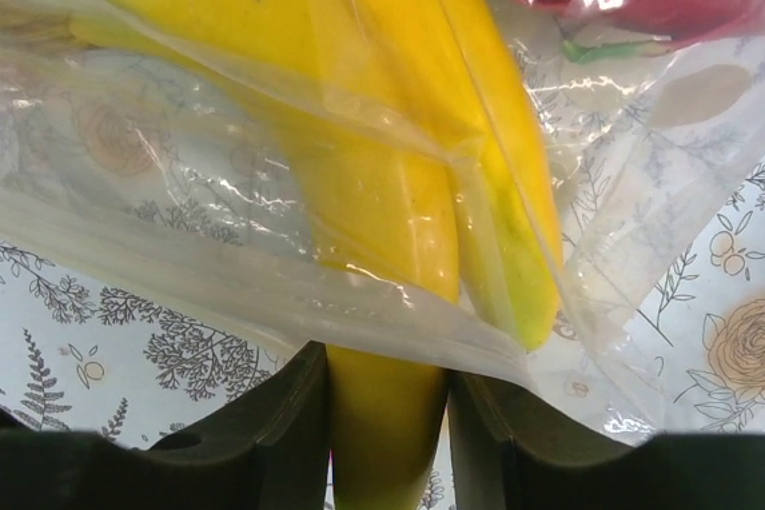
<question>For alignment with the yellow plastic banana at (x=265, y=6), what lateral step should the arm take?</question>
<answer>Left: 2.8 cm.</answer>
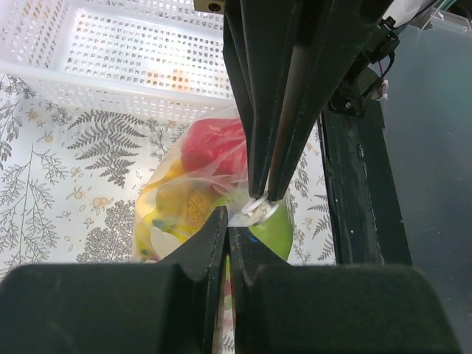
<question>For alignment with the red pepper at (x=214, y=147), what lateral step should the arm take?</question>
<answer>Left: 1.3 cm.</answer>
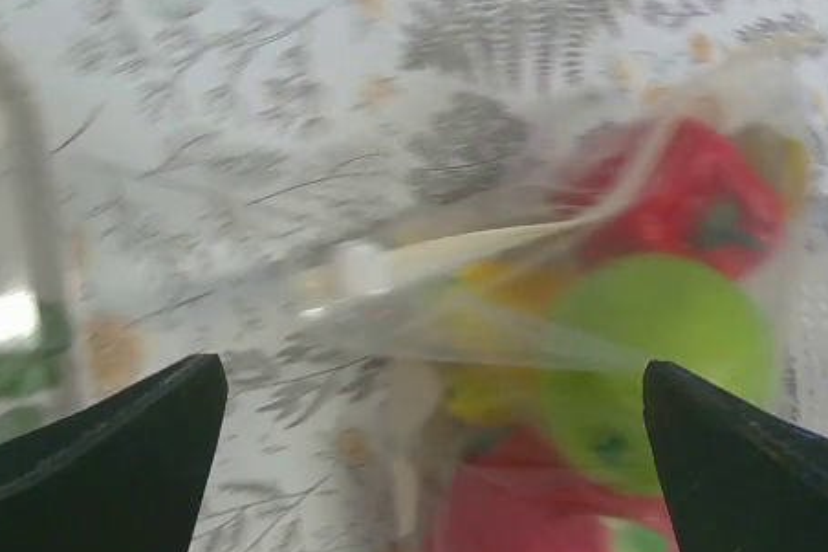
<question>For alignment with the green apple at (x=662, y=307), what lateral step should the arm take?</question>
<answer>Right: 7.0 cm.</answer>
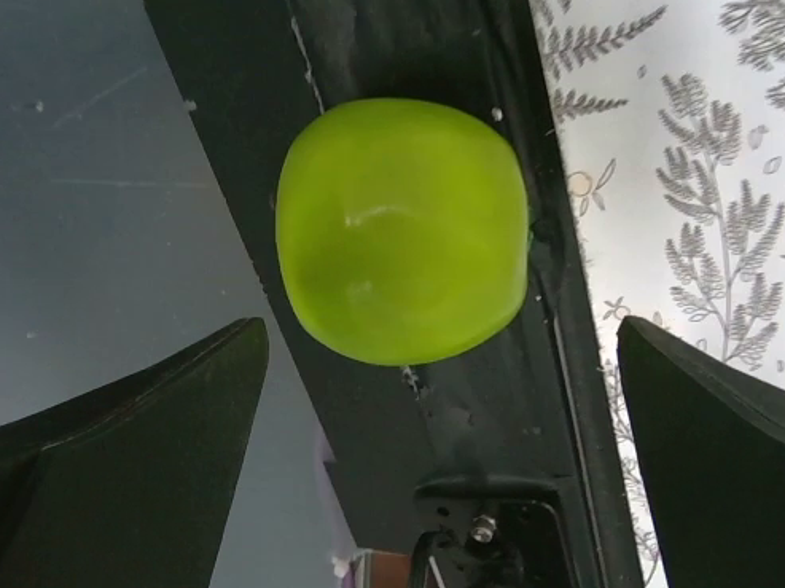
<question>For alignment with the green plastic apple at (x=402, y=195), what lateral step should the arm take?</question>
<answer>Left: 1.0 cm.</answer>
